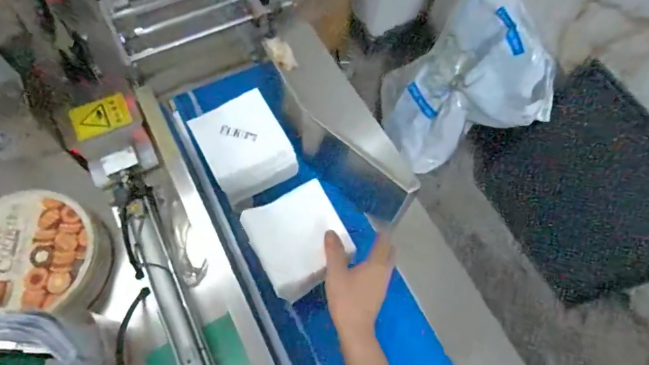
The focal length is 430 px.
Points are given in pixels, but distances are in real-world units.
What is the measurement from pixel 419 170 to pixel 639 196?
25.44 inches

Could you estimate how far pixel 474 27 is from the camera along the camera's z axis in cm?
124.7

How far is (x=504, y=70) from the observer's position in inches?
47.48

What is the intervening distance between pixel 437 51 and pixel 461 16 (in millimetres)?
121

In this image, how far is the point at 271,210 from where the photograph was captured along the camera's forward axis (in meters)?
0.583

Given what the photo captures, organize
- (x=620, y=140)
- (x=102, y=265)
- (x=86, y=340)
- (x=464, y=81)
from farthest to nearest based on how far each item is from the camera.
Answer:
(x=464, y=81) → (x=620, y=140) → (x=102, y=265) → (x=86, y=340)

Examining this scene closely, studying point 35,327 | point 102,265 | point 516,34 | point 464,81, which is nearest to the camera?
point 35,327

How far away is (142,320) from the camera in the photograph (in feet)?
2.048

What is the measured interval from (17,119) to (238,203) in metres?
0.374

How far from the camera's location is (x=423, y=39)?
1.390 meters

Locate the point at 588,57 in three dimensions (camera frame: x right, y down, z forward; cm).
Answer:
(64.2, -30.5, 103.4)

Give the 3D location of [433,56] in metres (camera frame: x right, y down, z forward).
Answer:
(0.346, -0.402, 1.354)

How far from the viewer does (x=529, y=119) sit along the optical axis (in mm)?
1162

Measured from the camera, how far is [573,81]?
3.530ft

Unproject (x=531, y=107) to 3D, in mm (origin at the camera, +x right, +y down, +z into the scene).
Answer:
(564, -205, 1158)

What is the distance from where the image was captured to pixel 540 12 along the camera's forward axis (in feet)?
3.627

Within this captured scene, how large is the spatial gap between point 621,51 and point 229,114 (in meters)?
0.921

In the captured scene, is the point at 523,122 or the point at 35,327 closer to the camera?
the point at 35,327

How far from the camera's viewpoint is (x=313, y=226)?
58.0 cm

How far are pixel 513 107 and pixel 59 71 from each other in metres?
1.094

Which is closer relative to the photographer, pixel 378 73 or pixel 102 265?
pixel 102 265

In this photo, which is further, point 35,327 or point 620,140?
point 620,140

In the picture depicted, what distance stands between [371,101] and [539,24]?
0.598 meters
